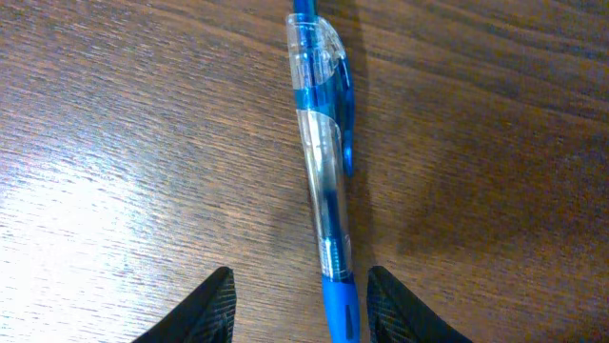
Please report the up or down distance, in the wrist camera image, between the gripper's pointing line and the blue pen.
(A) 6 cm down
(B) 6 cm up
B
